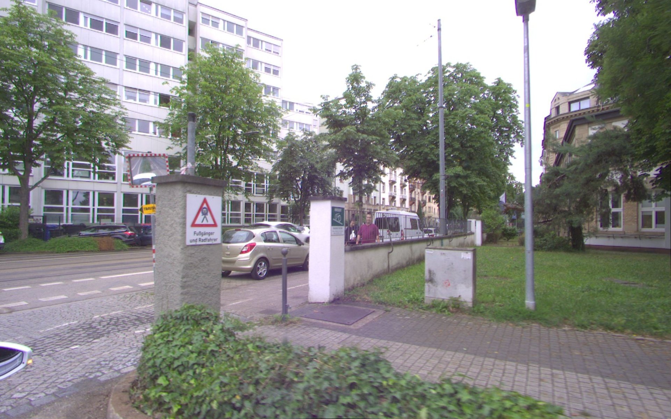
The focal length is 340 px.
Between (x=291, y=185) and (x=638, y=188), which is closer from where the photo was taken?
(x=638, y=188)

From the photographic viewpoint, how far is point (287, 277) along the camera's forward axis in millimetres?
10123

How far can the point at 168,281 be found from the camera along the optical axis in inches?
379

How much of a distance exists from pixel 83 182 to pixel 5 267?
2186cm

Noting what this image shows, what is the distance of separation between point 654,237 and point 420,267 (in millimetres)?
14920

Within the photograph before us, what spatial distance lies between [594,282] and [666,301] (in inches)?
84.8

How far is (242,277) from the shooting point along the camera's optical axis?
10.2 meters

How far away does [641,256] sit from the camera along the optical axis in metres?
15.2

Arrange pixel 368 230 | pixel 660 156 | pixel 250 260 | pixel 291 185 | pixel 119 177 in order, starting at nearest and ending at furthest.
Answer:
pixel 250 260 → pixel 368 230 → pixel 660 156 → pixel 119 177 → pixel 291 185

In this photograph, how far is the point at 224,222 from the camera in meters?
3.96

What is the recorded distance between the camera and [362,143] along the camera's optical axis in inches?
713

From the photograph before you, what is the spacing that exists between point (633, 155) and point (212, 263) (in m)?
16.7

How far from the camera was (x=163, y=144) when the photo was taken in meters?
33.4

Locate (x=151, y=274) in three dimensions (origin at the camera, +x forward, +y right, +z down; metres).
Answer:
(10.56, -5.68, 1.74)

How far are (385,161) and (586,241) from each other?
12.5 m

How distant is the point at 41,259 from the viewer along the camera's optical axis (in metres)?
14.2

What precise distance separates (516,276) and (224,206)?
25.9 ft

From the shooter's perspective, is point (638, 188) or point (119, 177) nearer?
point (638, 188)

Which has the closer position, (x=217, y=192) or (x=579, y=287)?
(x=217, y=192)

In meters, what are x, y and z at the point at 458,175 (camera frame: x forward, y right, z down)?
(28.15, 10.05, -3.17)

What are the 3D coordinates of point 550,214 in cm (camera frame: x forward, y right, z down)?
(1590, 995, -7)

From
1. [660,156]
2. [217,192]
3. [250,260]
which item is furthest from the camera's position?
[660,156]

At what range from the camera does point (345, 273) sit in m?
6.73
